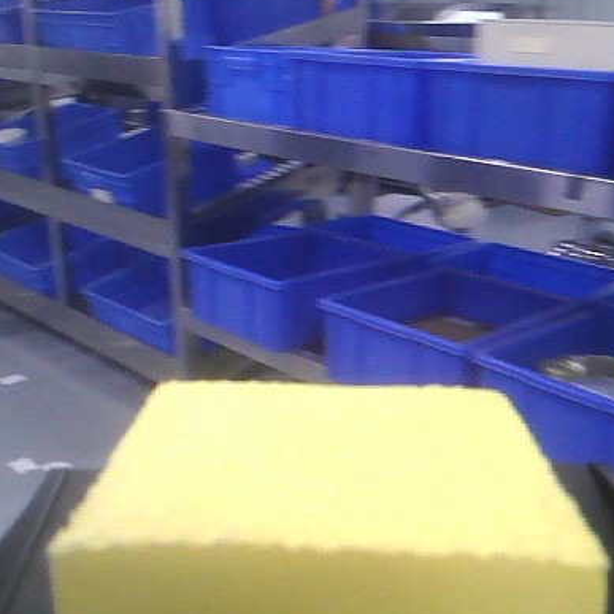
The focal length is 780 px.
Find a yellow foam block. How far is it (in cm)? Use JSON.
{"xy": [329, 540], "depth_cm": 7.2}
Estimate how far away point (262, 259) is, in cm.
197.3
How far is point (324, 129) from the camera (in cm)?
161.0
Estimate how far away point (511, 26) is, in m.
1.315
